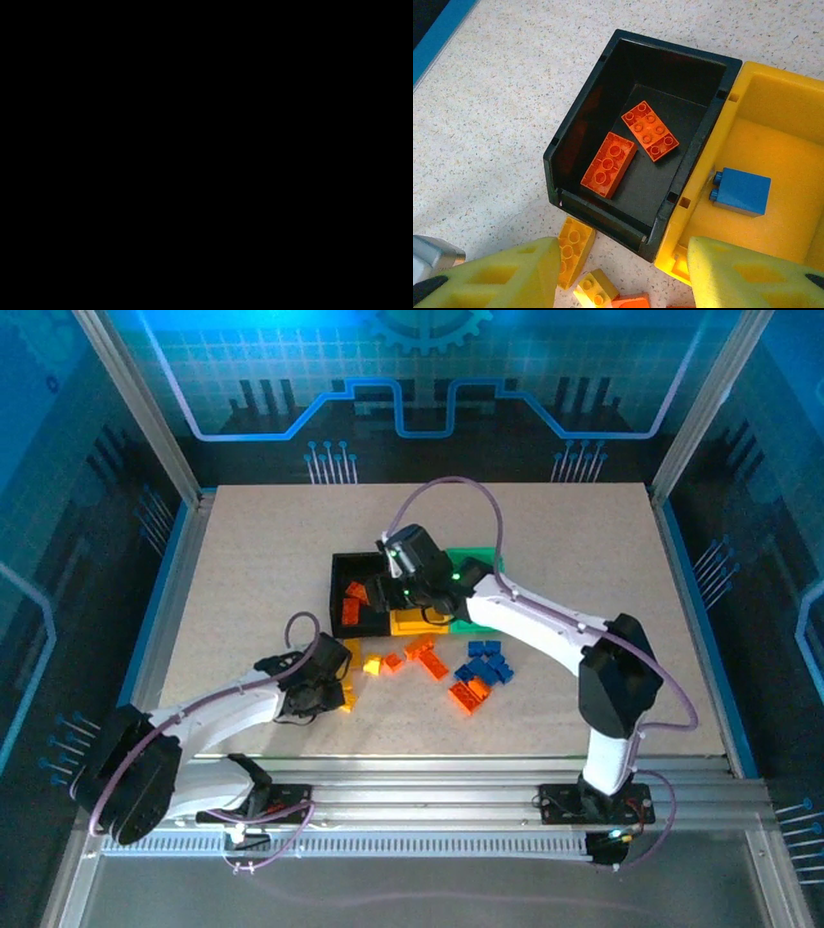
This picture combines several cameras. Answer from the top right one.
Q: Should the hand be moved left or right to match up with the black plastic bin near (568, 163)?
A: I'd say left.
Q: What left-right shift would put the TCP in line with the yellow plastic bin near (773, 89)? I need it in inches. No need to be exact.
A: Close to 5 in right.
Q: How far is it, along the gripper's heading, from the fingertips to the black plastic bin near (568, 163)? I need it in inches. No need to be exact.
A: Around 6 in forward.
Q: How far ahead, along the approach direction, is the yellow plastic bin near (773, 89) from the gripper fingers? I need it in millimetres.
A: 132 mm or so.
